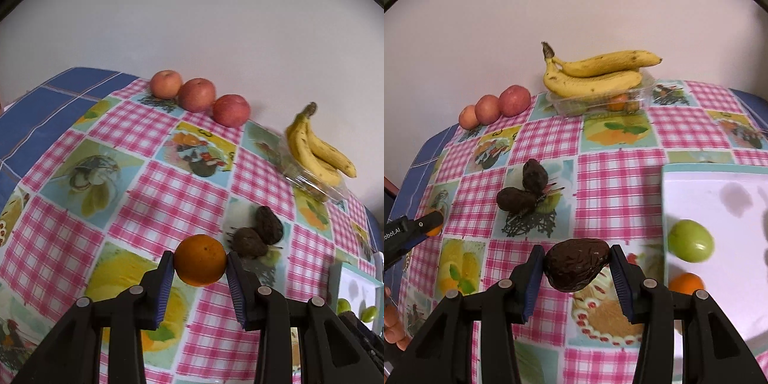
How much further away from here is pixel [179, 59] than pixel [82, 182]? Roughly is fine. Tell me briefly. Something like 144 millimetres.
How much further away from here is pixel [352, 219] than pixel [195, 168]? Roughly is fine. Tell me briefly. Something like 85 millimetres.
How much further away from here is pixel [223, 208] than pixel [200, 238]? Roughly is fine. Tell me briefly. Something like 133 millimetres.
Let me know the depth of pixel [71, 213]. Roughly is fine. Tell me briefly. I'd estimate 182 millimetres.
